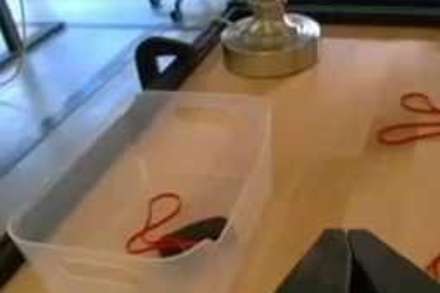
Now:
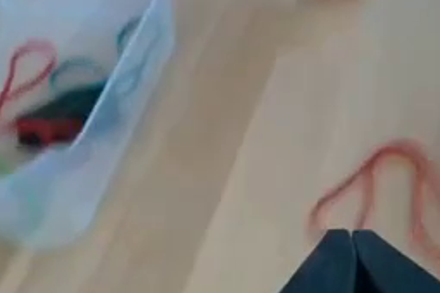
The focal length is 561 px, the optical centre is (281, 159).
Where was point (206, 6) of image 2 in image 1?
[292, 161]
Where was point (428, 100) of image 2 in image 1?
out of view
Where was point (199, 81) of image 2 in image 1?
[293, 212]
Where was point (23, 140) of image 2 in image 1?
[163, 254]
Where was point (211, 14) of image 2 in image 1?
[297, 166]
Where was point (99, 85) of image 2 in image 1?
[220, 214]
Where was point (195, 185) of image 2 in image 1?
hidden
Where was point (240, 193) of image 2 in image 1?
hidden
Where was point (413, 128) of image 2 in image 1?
out of view
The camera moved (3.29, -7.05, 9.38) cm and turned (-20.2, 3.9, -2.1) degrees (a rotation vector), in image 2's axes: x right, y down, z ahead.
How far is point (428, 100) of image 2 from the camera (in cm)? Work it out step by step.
Match in image 1: out of view, so can't triangulate
Depth ≈ 35.3 cm
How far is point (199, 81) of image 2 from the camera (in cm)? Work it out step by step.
Match in image 1: (293, 212)
Lens distortion: small
With the camera's turn undone = (293, 212) rotated by (20.2, -3.9, 2.1) degrees = (256, 10)
Disparity in y = 10 - 81 = -71 px
Pixels from centre = 10 - 159 = -149 px
Depth = (focal length × move down - pixels from centre × move ahead) / disparity = (561 × (-7.05) - (-149) × 9.38) / (-71) = (-3955.05 - (-1397.62)) / (-71) = -2557.43 / (-71) = 36.0 cm
